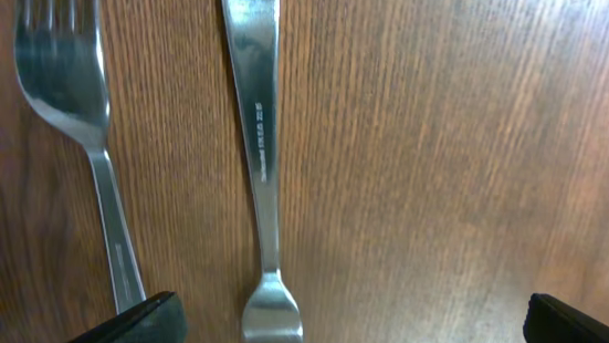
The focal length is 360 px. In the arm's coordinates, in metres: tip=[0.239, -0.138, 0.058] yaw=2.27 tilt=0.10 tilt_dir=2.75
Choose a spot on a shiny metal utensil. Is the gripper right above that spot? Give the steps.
Shiny metal utensil: pixel (58, 20)
Going straight down, the gripper lands at: (337, 199)
Gap right in the image: about -0.097 m
Gap up in the image: about 0.073 m
Image right, in the arm's axes = (cos(yaw), sin(yaw)) = (cos(2.27), sin(2.27)) = (-0.644, 0.765)
Image up, in the arm's axes = (-sin(yaw), cos(yaw)) = (-0.765, -0.644)
Move = gap right * image right + gap up * image up = -0.097 * (-0.644, 0.765) + 0.073 * (-0.765, -0.644) = (0.007, -0.121) m
New position = tip + move = (0.239, -0.138) + (0.007, -0.121) = (0.246, -0.259) m
Distance to move = sqrt(0.007^2 + (-0.121)^2) = 0.121 m
Lined up (within 0.02 m)? 0.121 >= 0.02, so no
